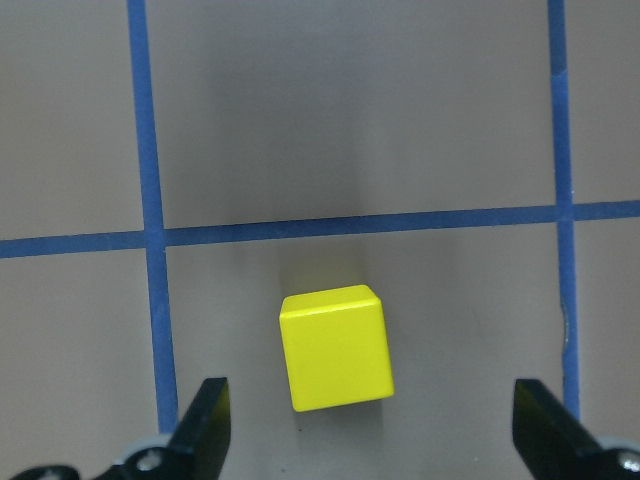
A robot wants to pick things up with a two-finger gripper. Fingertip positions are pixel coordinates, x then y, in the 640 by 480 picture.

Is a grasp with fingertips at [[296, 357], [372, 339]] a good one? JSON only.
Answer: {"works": false, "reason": "too_narrow"}

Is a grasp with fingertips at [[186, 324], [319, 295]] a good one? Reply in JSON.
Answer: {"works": false, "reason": "finger_hits_object"}

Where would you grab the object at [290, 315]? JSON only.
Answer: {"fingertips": [[266, 350], [399, 328]]}

